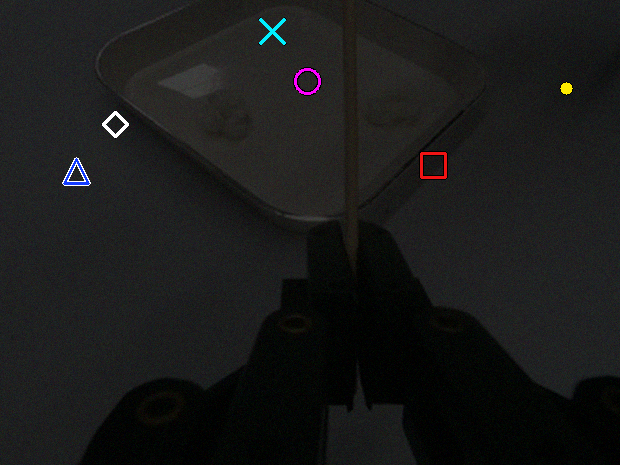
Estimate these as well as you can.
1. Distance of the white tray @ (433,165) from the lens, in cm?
Approximately 19.6 centimetres
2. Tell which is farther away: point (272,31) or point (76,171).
Point (272,31)
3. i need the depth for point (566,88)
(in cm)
Approximately 24.3 centimetres
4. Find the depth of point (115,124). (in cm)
Approximately 19.3 centimetres
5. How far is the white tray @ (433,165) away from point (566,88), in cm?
Approximately 11.4 centimetres
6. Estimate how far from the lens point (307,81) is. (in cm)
Approximately 22.0 centimetres
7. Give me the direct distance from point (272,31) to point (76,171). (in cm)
Approximately 13.8 centimetres
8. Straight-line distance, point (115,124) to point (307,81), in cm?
Approximately 9.7 centimetres
